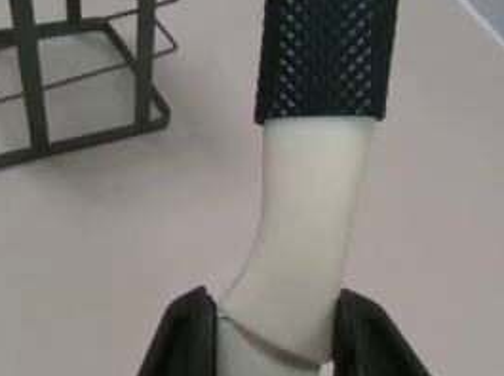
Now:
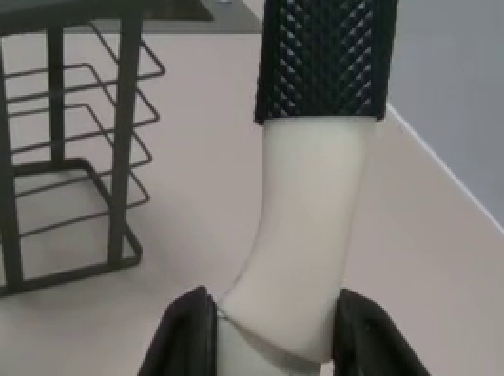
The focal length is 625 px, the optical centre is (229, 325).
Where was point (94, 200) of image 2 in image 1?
[116, 60]
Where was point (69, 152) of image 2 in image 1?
[86, 11]
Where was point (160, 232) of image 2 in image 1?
[189, 95]
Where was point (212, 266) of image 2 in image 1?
[242, 136]
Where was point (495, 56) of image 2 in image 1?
out of view
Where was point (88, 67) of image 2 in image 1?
out of view
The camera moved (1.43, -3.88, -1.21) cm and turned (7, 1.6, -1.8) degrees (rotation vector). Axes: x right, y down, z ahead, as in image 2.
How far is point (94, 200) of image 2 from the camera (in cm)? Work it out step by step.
Same point in image 1: (116, 60)
Lens distortion: small
Without the rotation = (116, 60) rotated by (-7, -1.6, 1.8) degrees = (110, 141)
Disparity in y = 141 - 200 = -59 px
Pixels from centre = 141 - 325 = -184 px
Depth = (focal length * move down - pixels from centre * move ahead) / disparity = (625 * (-3.88) - (-184) * (-1.21)) / (-59) = (-2425 - 222.64) / (-59) = -2647.64 / (-59) = 44.9 cm
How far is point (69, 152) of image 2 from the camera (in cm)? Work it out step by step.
Same point in image 1: (86, 11)
Lens distortion: small
Without the rotation = (86, 11) rotated by (-7, -1.6, 1.8) degrees = (84, 96)
Disparity in y = 96 - 152 = -56 px
Pixels from centre = 96 - 325 = -229 px
Depth = (focal length * move down - pixels from centre * move ahead) / disparity = (625 * (-3.88) - (-229) * (-1.21)) / (-56) = (-2425 - 277.09) / (-56) = -2702.09 / (-56) = 48.3 cm
